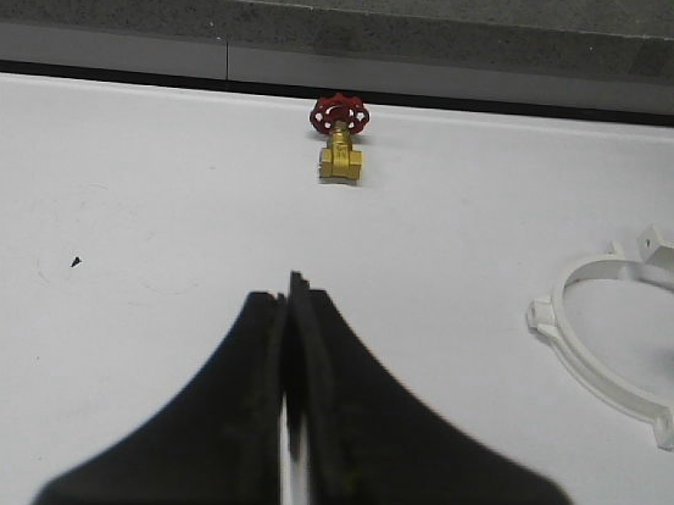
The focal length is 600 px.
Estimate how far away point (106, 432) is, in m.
0.33
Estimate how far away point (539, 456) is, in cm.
34.0
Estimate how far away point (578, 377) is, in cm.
37.7
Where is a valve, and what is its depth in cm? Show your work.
Pixel: (339, 116)
Endpoints: (334, 176), (341, 94)
Size in pixels = √((341 − 334)² + (176 − 94)²) = 82 px
Physical size ≈ 7.3 cm
Depth = focal length × physical size / size in pixels = 600 × 7.3 / 82 = 53.4 cm
